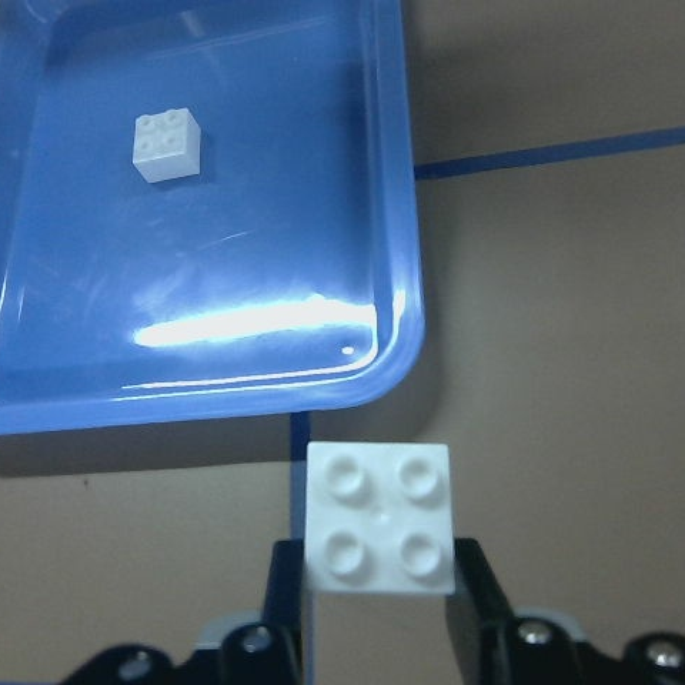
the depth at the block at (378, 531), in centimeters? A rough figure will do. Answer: 14cm.
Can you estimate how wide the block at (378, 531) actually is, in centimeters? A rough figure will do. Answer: 3cm.
